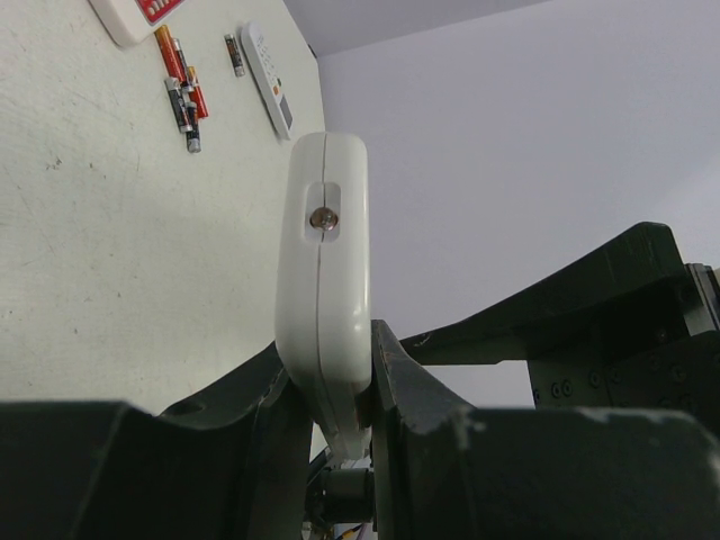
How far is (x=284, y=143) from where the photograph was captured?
622mm

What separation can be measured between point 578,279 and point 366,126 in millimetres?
802

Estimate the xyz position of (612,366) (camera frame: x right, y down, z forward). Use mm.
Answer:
(96, 34, 166)

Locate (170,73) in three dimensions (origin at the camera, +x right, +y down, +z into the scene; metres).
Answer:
(-0.154, -0.165, 0.359)

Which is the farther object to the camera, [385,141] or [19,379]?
[385,141]

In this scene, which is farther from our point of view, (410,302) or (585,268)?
(410,302)

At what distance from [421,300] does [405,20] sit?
53.9cm

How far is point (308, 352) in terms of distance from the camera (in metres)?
0.081

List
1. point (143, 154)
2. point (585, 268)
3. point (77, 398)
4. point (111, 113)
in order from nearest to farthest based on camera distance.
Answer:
point (585, 268), point (77, 398), point (111, 113), point (143, 154)

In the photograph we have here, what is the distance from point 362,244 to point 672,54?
96.4 cm

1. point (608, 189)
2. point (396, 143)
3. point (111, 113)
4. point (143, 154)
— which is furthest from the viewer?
point (396, 143)

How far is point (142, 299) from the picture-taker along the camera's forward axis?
0.960ft

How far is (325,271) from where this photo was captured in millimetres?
83

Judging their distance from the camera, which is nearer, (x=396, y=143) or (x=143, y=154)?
(x=143, y=154)

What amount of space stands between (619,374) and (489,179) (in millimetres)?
721

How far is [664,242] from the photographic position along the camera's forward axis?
5.43 inches

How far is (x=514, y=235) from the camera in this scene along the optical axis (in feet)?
2.670

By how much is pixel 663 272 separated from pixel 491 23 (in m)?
0.888

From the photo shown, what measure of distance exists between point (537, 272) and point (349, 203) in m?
0.781

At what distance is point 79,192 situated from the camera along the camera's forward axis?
252 millimetres

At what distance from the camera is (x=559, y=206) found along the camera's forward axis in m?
0.799

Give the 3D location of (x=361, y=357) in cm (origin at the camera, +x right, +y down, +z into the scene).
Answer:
(0.1, 1.6, 8.4)

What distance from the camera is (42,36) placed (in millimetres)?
243
